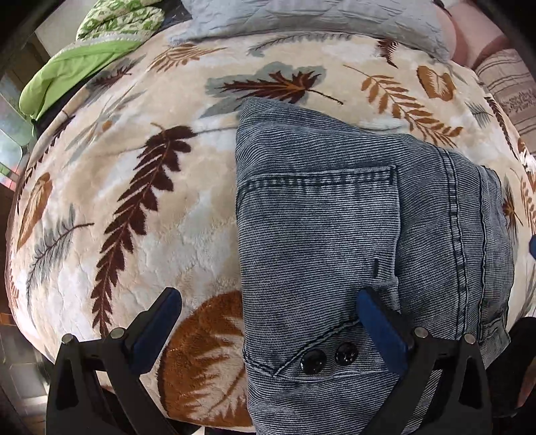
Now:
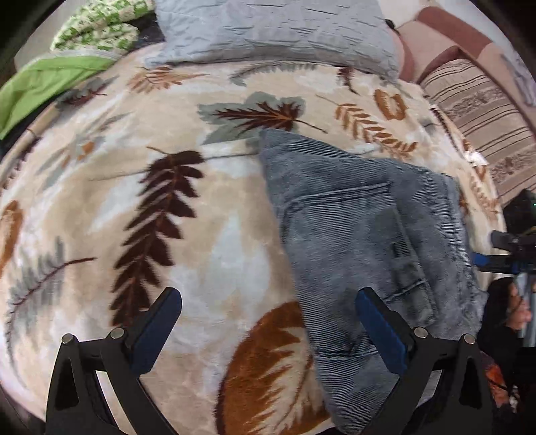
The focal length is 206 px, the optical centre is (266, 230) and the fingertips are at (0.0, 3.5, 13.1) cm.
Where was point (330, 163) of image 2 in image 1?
[309, 136]
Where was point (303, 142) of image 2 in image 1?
[283, 110]
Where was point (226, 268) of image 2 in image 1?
[188, 243]
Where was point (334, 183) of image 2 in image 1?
[309, 161]
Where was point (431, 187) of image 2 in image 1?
[457, 177]
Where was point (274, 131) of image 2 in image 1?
[256, 100]
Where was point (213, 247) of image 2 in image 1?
[181, 221]
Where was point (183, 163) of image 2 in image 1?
[177, 138]
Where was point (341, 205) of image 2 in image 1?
[315, 191]
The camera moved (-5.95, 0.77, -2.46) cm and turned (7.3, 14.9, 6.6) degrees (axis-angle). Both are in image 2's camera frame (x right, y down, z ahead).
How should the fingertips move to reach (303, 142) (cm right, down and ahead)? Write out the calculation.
In image 1: (283, 110)
Lens distortion: noticeable, but triangulation still works here
Corrected for the turn = (283, 110) rotated by (-7.3, -14.9, -6.6) degrees = (218, 143)
Parallax in x = 218 − 303 = -85 px
Pixels from centre = 218 − 266 = -48 px
Depth = (focal length × move right − pixels from centre × move ahead) ÷ parallax = (206 × (-5.95) − (-48) × (-2.46)) ÷ (-85) = (-1225.7 − 118.08) ÷ (-85) = -1343.78 ÷ (-85) = 15.8 cm
Right of the camera ≈ 3.0 cm
Down from the camera ≈ -7.3 cm
From the fingertips = (right, down, depth) − fingertips = (3.0, -7.3, 15.8) − (0.0, 3.5, 13.1) = (3.0, -10.8, 2.7) cm
Would the fingertips close on that exact spot? no
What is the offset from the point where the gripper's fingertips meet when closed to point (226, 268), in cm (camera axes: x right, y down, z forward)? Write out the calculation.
In image 1: (188, 243)
Lens distortion: small
Corrected for the turn = (188, 243) rotated by (-7.3, -14.9, -6.6) degrees = (120, 288)
Parallax in x = 120 − 226 = -106 px
Pixels from centre = 120 − 266 = -146 px
Depth = (focal length × move right − pixels from centre × move ahead) ÷ parallax = (206 × (-5.95) − (-146) × (-2.46)) ÷ (-106) = (-1225.7 − 359.16) ÷ (-106) = -1584.86 ÷ (-106) = 15.0 cm
Right of the camera ≈ -3.0 cm
Down from the camera ≈ 2.9 cm
From the fingertips = (right, down, depth) − fingertips = (-3.0, 2.9, 15.0) − (0.0, 3.5, 13.1) = (-3.0, -0.6, 1.9) cm
Would the fingertips close on that exact spot? no
